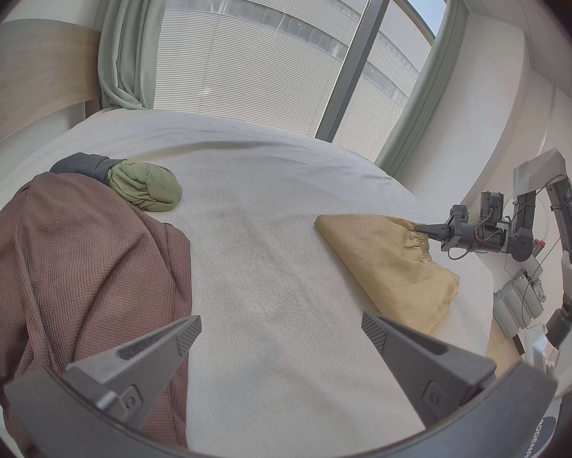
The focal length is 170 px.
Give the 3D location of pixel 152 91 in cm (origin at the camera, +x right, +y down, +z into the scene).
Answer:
(-76.4, -80.3, 65.9)

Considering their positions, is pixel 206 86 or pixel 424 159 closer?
pixel 206 86

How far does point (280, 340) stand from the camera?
15.4 centimetres

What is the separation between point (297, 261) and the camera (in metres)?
0.241

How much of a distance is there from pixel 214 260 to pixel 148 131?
1.850 ft

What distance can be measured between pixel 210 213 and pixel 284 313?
18.1 centimetres

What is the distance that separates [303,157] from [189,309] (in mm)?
638

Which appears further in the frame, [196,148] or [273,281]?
[196,148]

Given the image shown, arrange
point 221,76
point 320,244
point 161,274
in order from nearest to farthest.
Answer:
point 161,274
point 320,244
point 221,76

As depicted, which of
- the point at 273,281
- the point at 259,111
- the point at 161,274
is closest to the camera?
the point at 161,274

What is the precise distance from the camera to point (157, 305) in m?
0.123

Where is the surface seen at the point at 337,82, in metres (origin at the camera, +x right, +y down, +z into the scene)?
(0.430, -1.183, 1.104)

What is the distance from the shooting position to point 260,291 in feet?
0.620

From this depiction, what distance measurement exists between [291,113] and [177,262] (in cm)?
139.3

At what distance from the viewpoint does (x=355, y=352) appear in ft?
0.536

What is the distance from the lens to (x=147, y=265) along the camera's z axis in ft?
0.445

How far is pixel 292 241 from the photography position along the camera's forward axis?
26.9 cm

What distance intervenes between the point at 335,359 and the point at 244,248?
17.4 cm

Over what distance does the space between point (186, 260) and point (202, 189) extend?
0.524 feet

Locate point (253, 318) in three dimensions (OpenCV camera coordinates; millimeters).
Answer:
(-33, 92, 164)

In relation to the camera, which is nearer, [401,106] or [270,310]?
[270,310]

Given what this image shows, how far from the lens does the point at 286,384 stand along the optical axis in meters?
0.123

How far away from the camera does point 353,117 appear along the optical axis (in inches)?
50.39
